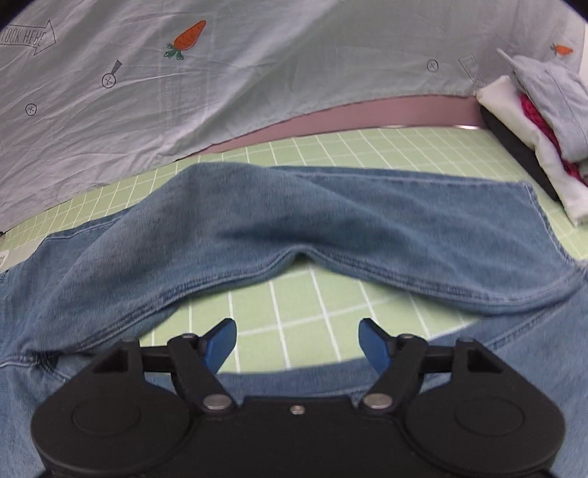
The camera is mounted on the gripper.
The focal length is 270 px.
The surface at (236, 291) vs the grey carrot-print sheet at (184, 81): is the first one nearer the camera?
Yep.
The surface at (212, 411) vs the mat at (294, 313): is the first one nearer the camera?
Yep.
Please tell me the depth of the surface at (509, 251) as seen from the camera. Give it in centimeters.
24.3 centimeters.
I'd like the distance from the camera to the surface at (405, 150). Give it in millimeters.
383 millimeters.
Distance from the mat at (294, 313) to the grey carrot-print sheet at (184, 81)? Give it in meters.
0.355 meters.
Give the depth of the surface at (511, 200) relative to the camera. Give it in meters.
0.291 meters.
